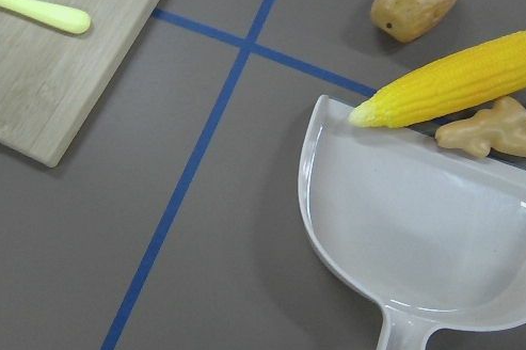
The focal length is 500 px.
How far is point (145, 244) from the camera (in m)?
0.414
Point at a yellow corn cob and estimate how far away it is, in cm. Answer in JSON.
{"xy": [473, 76], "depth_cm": 40.8}
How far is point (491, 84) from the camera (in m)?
0.412
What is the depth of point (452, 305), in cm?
40.8
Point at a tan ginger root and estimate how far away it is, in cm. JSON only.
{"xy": [506, 128], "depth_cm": 41.8}
